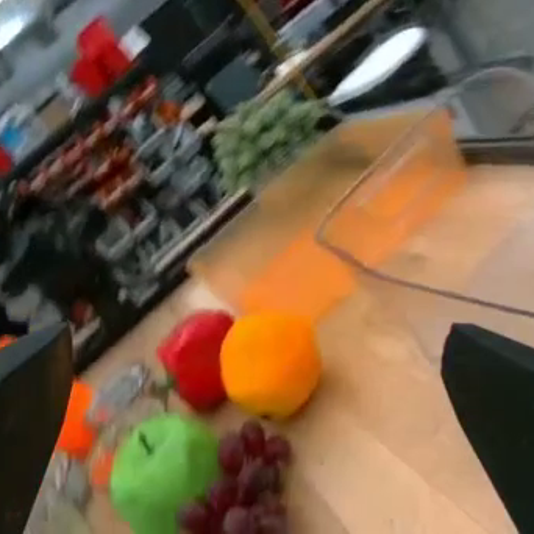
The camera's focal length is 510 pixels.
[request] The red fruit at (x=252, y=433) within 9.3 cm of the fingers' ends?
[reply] no
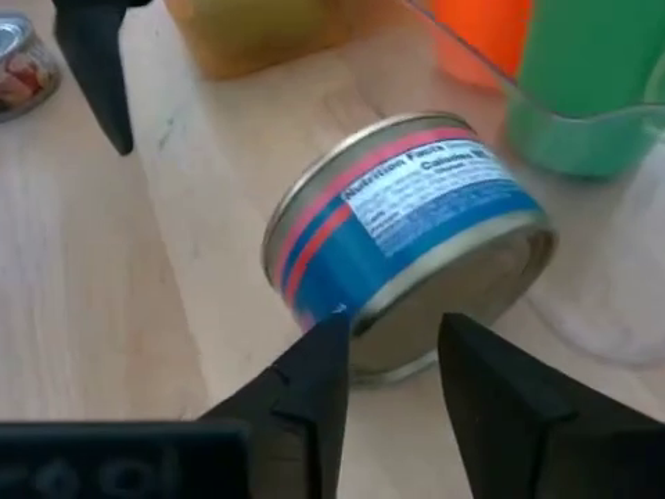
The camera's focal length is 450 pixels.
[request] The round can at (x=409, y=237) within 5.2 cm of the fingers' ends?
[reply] yes
